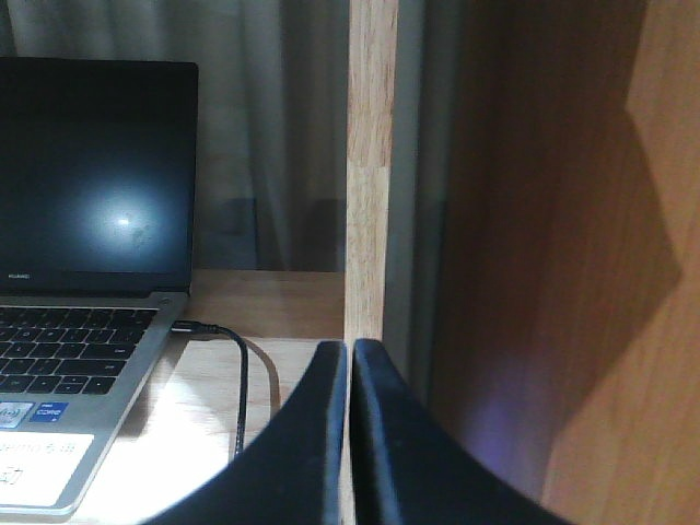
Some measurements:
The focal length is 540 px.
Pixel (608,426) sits 14 inches from the camera.
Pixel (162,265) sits 20 inches from the camera.
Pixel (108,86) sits 20 inches from the camera.
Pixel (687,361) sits 12 inches from the camera.
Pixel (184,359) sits 17 inches from the camera.
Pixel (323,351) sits 4 inches from the camera.
